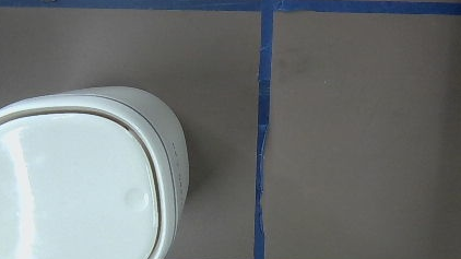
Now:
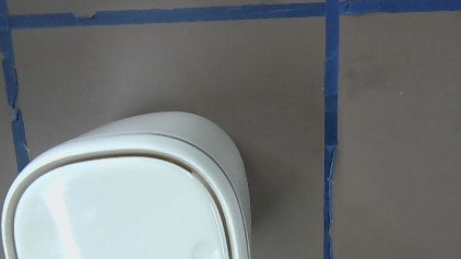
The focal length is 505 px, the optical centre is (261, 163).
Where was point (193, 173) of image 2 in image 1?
[130, 130]
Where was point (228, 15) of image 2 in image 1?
[177, 5]
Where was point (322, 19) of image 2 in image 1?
[258, 13]
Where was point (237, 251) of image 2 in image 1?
[165, 198]
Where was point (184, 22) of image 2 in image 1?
[137, 9]
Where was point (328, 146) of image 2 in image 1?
[260, 126]
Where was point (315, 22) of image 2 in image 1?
[252, 16]
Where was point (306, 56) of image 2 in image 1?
[243, 45]
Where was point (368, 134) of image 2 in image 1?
[296, 116]
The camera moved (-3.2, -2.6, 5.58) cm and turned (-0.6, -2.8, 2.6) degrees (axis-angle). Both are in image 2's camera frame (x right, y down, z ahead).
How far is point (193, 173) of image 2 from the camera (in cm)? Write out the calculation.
Same point in image 1: (130, 130)
Lens distortion: small
Without the rotation = (130, 130) rotated by (0.6, 2.8, -2.6) degrees = (154, 130)
Parallax in y = 130 - 173 = -43 px
Pixels from centre = 130 - 163 = -33 px
Depth = (focal length × move down - pixels from centre × move ahead) / parallax = (505 × (-2.6) - (-33) × 5.58) / (-43) = (-1313 - (-184.14)) / (-43) = -1128.86 / (-43) = 26.3 cm
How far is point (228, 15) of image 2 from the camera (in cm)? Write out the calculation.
Same point in image 1: (177, 5)
Lens distortion: small
Without the rotation = (177, 5) rotated by (0.6, 2.8, -2.6) degrees = (195, 4)
Parallax in x = 195 - 228 = -33 px
Pixels from centre = 195 - 261 = -66 px
Depth = (focal length × move right - pixels from centre × move ahead) / parallax = (505 × (-3.2) - (-66) × 5.58) / (-33) = (-1616 - (-368.28)) / (-33) = -1247.72 / (-33) = 37.8 cm
